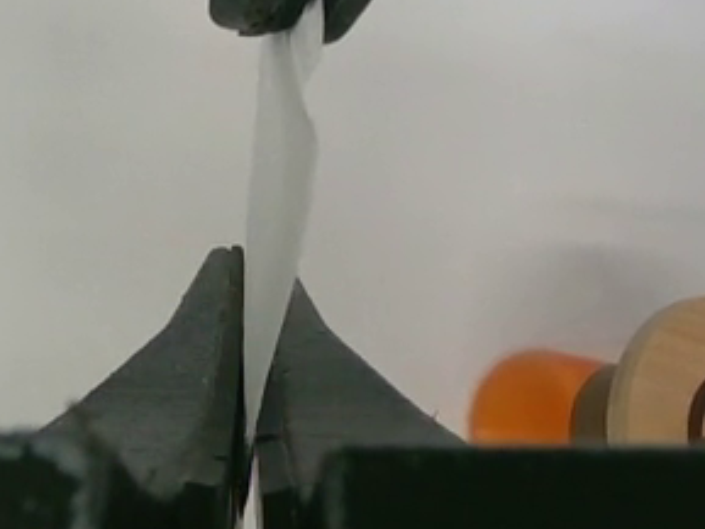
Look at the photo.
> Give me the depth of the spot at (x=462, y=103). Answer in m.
about 0.547 m
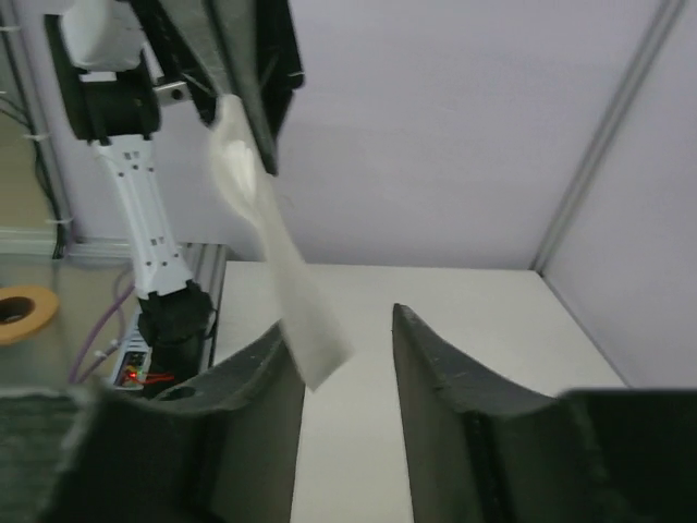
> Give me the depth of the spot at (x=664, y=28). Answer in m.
about 0.722 m
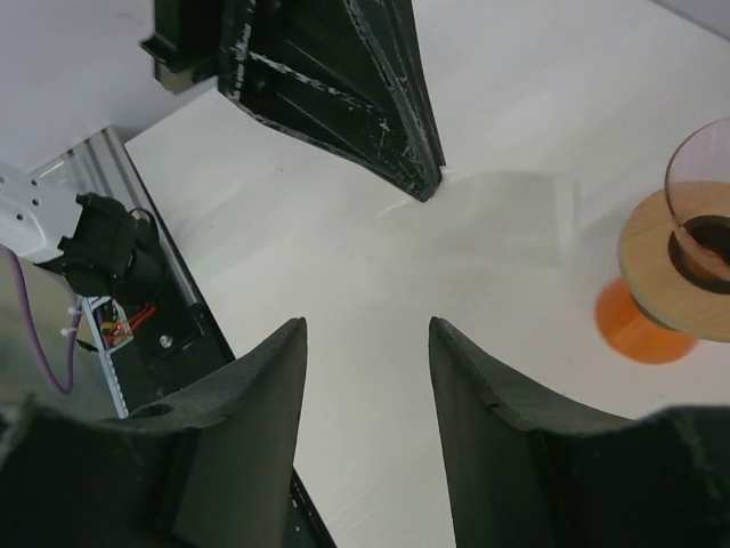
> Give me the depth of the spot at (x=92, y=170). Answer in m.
about 0.656 m
